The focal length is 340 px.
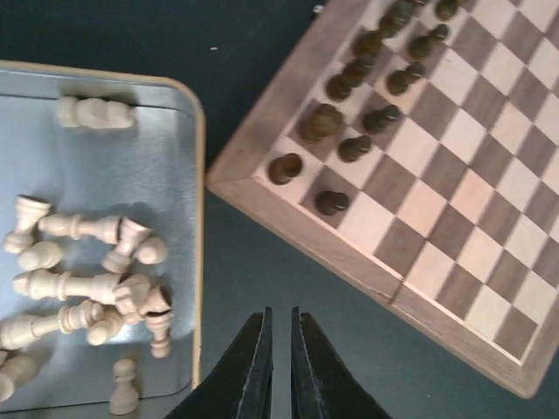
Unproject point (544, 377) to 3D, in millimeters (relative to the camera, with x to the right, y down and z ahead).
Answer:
(223, 140, 287)

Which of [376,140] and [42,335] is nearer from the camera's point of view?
[42,335]

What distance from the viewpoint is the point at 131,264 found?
0.206m

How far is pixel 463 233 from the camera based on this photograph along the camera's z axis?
0.785 feet

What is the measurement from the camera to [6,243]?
0.186 meters

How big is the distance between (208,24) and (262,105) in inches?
2.80

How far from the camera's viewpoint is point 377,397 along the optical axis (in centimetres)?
25.1

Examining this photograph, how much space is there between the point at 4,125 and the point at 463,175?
292 millimetres

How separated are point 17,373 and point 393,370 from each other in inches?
9.41

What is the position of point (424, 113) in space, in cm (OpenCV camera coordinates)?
(9.9, -6.7, 23.3)

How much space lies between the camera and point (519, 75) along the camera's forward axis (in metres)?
0.252

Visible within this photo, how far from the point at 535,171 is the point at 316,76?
18.2cm

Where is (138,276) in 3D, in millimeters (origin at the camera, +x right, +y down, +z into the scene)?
(-85, 38, 203)

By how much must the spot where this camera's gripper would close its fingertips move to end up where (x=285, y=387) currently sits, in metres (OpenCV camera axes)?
(0.003, 0.088, 0.140)

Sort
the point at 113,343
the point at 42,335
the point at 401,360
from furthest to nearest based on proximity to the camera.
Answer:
the point at 401,360, the point at 113,343, the point at 42,335

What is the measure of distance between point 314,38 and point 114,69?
12.7 centimetres

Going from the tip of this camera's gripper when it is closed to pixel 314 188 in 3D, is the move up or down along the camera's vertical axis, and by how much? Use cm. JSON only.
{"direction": "up", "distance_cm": 4.7}

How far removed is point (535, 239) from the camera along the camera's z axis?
25.5cm

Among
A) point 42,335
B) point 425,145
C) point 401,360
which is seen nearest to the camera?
point 42,335

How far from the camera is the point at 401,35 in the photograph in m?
0.229

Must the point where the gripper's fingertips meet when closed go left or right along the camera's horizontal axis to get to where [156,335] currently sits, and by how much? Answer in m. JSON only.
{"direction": "left", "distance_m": 0.074}

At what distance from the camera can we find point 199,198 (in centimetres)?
16.8

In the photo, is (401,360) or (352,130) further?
(401,360)

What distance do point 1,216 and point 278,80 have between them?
0.180 meters

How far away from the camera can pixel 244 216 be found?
0.230 meters

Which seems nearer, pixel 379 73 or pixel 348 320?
pixel 379 73

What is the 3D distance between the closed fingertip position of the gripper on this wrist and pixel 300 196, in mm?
125
